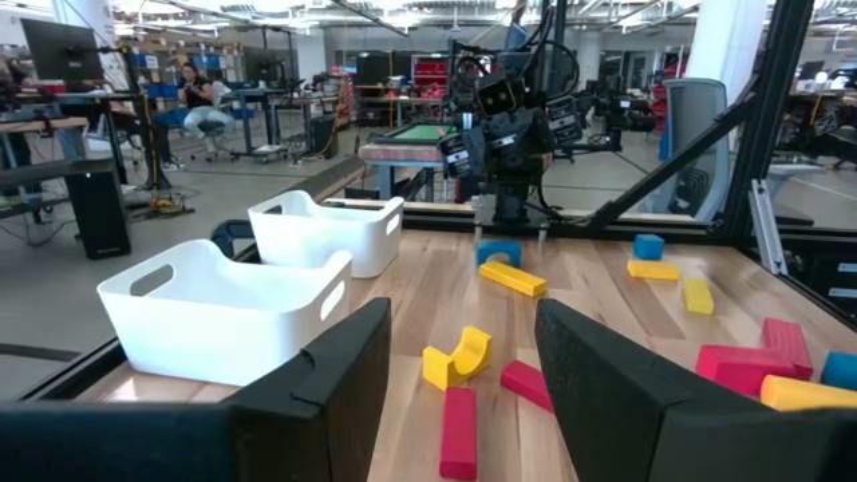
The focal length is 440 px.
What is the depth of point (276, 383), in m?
0.06
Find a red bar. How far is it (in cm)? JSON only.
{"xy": [784, 340], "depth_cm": 38.6}
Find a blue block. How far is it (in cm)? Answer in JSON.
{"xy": [647, 241], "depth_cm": 63.7}
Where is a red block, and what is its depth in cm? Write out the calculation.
Location: (459, 403)
Endpoints: (442, 433), (476, 433)
Size in the image = 476 - 442 = 34 px
Physical size ~ 2.3 cm
Distance from the camera = focal length * physical size / size in the image = 440 * 2.3 / 34 = 29.8 cm
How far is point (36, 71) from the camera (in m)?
3.09
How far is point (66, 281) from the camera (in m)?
2.57
